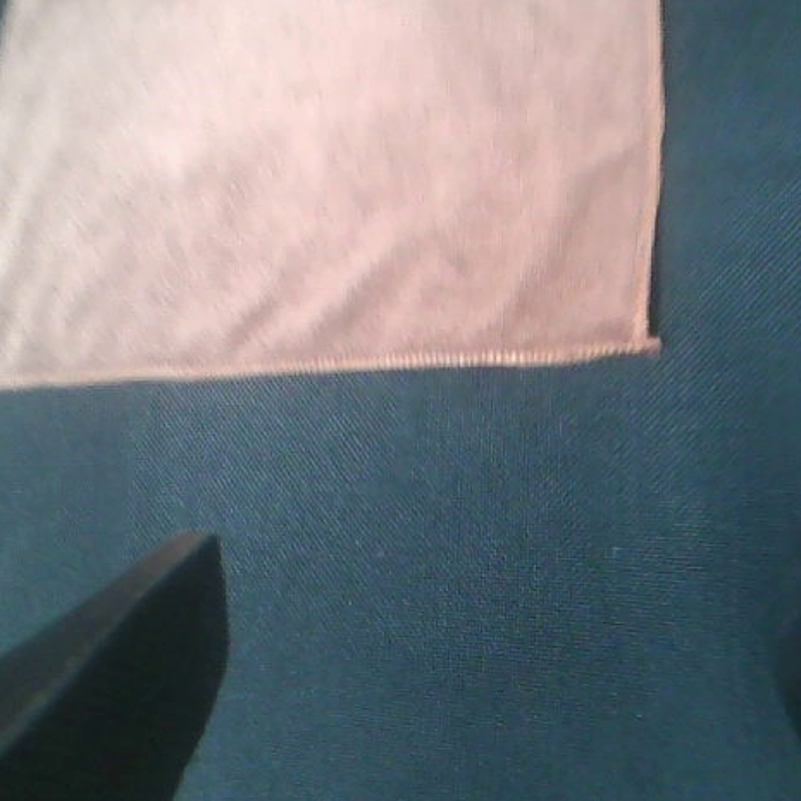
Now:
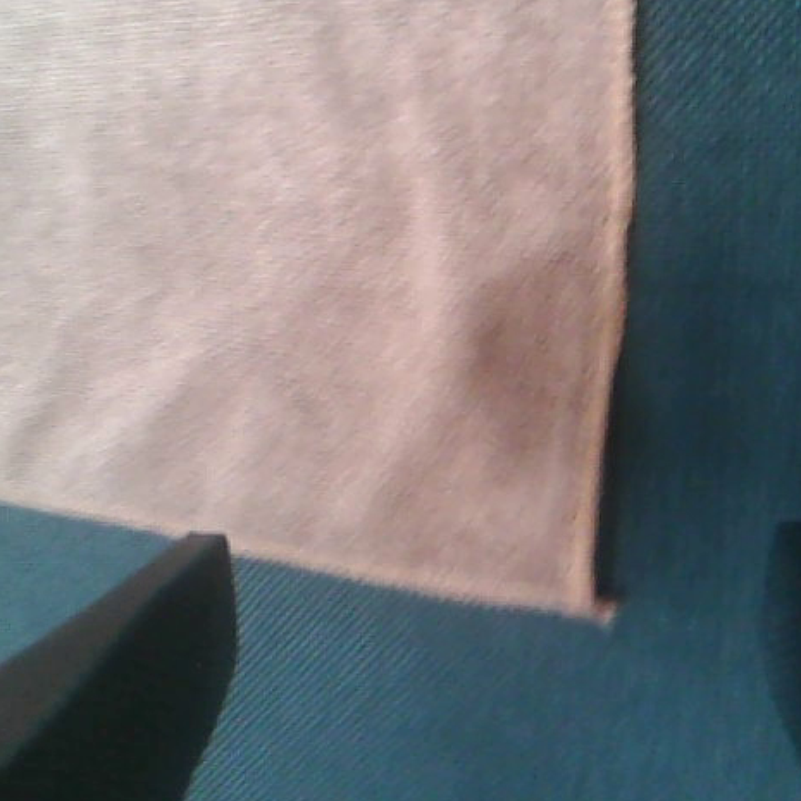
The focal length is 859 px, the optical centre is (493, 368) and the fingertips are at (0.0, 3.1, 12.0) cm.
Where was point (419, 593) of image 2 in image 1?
[533, 363]
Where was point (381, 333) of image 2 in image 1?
[514, 215]
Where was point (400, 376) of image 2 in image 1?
[525, 236]
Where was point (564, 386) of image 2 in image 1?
[627, 223]
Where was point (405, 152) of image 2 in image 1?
[534, 119]
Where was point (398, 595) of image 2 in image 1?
[519, 370]
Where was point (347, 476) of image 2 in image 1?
[487, 300]
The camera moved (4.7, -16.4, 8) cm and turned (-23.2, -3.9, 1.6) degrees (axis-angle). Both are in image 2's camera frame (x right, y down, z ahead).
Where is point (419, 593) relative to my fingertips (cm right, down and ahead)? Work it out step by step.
Same point in image 1: (533, 363)
Lens distortion: small
Without the rotation = (533, 363) rotated by (23.2, 3.9, -1.6) degrees = (594, -10)
Disparity in y = -10 − 593 = -603 px
Pixels from centre = -10 − 368 = -378 px
Depth = (focal length × move down − pixels from centre × move ahead) ÷ disparity = (859 × (-16.4) − (-378) × 8) ÷ (-603) = (-14087.6 − (-3024)) ÷ (-603) = -11063.6 ÷ (-603) = 18.3 cm
Right of the camera = (x − centre x) × depth ÷ focal length = (419 − 493) × 18.3 ÷ 859 = -1.6 cm
Down from the camera = (y − centre y) × depth ÷ focal length = (593 − 368) × 18.3 ÷ 859 = 4.8 cm
From the fingertips = (right, down, depth) − fingertips = (-1.6, 4.8, 18.3) − (0.0, 3.1, 12.0) = (-1.6, 1.7, 6.3) cm
Between the fingers? no
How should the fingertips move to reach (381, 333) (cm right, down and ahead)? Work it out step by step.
Same point in image 1: (514, 215)
Lens distortion: small
Without the rotation = (514, 215) rotated by (23.2, 3.9, -1.6) degrees = (572, -200)
Disparity in y = -200 − 333 = -533 px
Pixels from centre = -200 − 368 = -568 px
Depth = (focal length × move down − pixels from centre × move ahead) ÷ disparity = (859 × (-16.4) − (-568) × 8) ÷ (-533) = (-14087.6 − (-4544)) ÷ (-533) = -9543.6 ÷ (-533) = 17.9 cm
Right of the camera = (x − centre x) × depth ÷ focal length = (381 − 493) × 17.9 ÷ 859 = -2.3 cm
Down from the camera = (y − centre y) × depth ÷ focal length = (333 − 368) × 17.9 ÷ 859 = -0.7 cm
From the fingertips = (right, down, depth) − fingertips = (-2.3, -0.7, 17.9) − (0.0, 3.1, 12.0) = (-2.3, -3.8, 5.9) cm
Between the fingers? no
